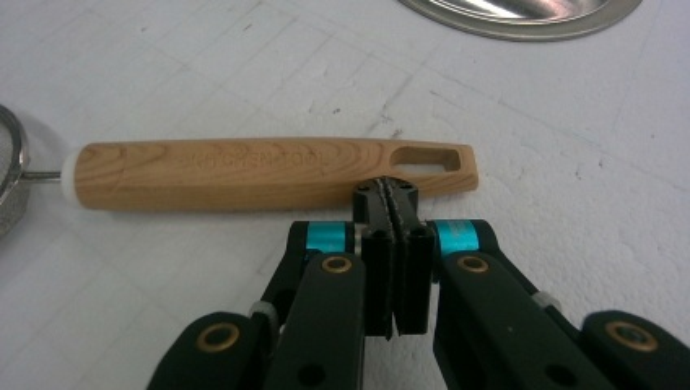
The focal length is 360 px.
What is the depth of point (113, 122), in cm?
12.6
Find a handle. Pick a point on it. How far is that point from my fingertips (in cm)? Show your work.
Where the fingertips would meet: at (372, 215), depth: about 11.2 cm
Handle: at (244, 173), depth: about 10.0 cm
Forward = object depth - fingertip depth = 10.0 - 11.2 = -1.2 cm
Right of the fingertips: about -3.7 cm
Down from the fingertips: about -1.3 cm
Distance = sqrt(forward^2 + right^2 + down^2) = sqrt((-1.2)^2 + (-3.7)^2 + (-1.3)^2) = 4.1 cm
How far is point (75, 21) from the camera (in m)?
0.15
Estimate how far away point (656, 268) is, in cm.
10.3
